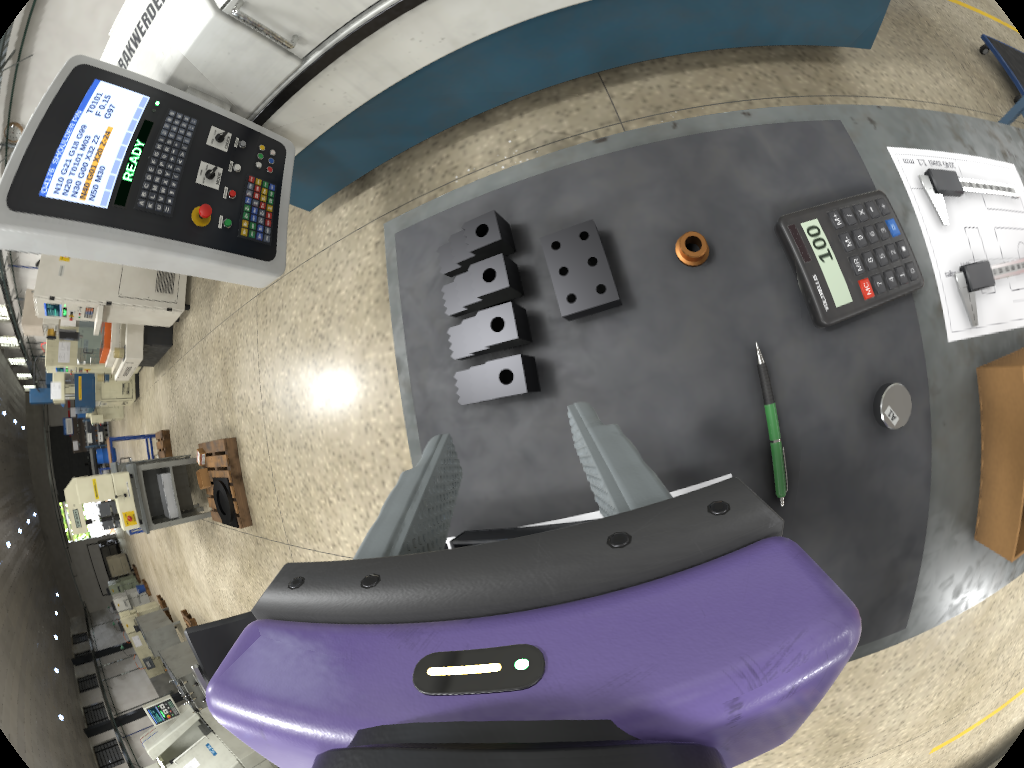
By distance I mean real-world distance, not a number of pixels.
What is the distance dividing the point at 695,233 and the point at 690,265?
0.028 metres

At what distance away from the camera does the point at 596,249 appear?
0.291m

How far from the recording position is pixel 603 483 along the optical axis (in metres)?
0.105

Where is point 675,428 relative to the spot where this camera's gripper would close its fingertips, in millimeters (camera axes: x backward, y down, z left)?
(-107, 9, -137)

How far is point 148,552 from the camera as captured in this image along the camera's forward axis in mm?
4669

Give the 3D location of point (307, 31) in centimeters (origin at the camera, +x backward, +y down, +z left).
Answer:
(-64.4, -108.2, 62.7)

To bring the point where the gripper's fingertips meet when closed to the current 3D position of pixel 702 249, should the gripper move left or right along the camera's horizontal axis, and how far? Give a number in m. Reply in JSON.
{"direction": "right", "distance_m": 0.155}

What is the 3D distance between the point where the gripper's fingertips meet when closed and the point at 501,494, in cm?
18.8

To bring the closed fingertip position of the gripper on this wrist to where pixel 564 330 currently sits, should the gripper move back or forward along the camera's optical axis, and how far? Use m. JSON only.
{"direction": "forward", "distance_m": 0.145}

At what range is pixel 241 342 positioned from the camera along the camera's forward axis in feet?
7.061

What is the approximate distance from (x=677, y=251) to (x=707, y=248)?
0.027 meters

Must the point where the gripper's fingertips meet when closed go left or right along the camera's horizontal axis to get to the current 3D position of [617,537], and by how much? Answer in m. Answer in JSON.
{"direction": "right", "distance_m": 0.019}

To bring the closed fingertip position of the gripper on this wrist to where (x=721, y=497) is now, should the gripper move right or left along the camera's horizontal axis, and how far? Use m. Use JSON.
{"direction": "right", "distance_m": 0.041}

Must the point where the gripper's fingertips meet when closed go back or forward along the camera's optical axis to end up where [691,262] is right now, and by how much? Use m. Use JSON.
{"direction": "forward", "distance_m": 0.095}

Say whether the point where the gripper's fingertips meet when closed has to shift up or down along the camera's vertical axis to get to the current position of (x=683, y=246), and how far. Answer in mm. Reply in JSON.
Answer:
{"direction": "up", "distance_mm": 141}

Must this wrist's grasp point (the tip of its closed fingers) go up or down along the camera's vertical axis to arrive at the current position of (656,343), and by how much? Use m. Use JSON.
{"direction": "up", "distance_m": 0.063}

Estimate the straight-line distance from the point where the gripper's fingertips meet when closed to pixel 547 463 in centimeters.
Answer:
16.1

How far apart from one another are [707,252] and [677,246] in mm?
27

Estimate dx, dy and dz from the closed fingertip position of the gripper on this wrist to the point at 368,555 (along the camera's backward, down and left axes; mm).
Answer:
(92, 20, 41)

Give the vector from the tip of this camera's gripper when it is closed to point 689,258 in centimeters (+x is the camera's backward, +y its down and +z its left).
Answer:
(-8.8, -13.2, -14.6)
